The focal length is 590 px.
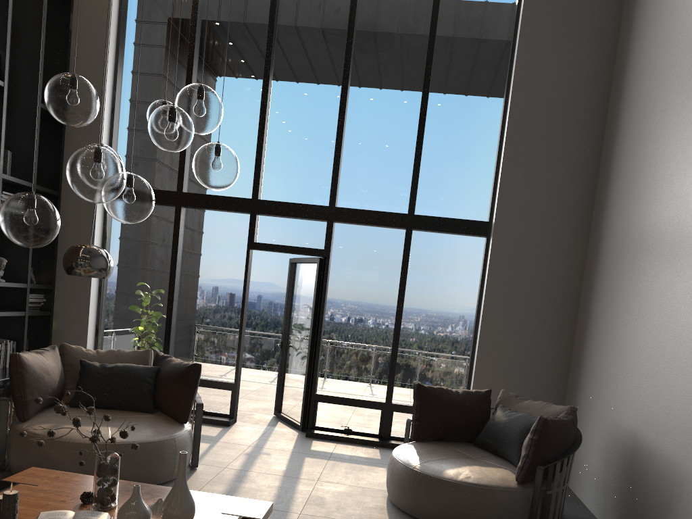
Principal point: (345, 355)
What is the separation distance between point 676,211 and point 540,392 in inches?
99.9

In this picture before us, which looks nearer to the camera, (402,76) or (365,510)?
(365,510)

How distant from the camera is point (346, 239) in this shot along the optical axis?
650 centimetres

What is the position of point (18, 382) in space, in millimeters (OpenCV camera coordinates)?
(-2382, 192, 4303)

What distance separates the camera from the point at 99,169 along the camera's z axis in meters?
2.43

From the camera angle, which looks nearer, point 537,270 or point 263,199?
point 537,270

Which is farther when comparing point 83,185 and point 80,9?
point 80,9

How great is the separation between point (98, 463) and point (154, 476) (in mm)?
1456

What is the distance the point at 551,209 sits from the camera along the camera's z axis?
6.00 meters

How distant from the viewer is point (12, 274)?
6149mm

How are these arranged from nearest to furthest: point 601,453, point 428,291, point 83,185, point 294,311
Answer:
point 83,185
point 601,453
point 428,291
point 294,311

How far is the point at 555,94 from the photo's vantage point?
5.90m

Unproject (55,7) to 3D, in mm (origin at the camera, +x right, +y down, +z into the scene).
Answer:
(-3103, -3720, 6323)

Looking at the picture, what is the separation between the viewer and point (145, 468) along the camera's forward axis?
4.27 metres

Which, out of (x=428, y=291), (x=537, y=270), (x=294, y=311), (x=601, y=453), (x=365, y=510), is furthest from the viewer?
(x=294, y=311)

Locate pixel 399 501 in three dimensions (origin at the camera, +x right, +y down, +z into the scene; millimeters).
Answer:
(403, 1094, 4435)

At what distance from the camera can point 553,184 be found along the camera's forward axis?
5977 mm

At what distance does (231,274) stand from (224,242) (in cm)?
36

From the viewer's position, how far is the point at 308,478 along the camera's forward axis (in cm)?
501

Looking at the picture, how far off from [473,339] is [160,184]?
389 centimetres

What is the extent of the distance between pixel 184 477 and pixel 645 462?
3076mm

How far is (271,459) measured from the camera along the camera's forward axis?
5448 mm

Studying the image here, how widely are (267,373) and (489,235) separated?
6.00 metres
